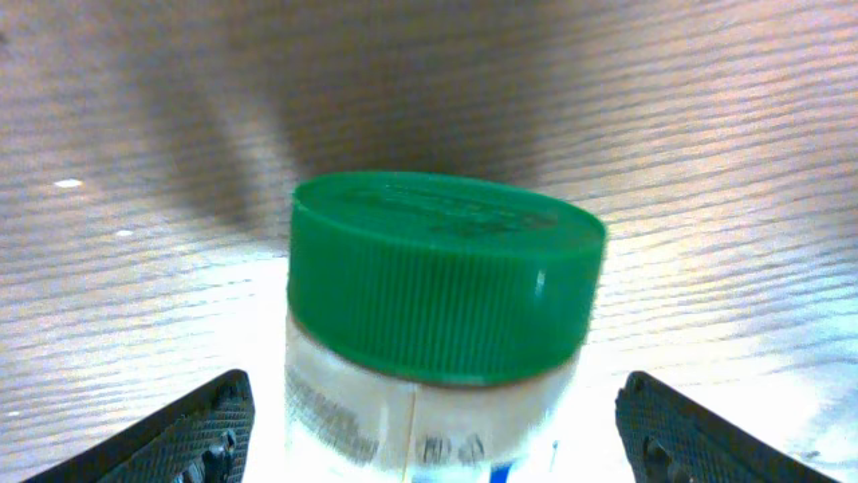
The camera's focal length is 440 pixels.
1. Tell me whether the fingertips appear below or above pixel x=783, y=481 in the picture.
Above.
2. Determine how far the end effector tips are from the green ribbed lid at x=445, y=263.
39 mm.
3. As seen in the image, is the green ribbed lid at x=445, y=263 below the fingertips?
No.
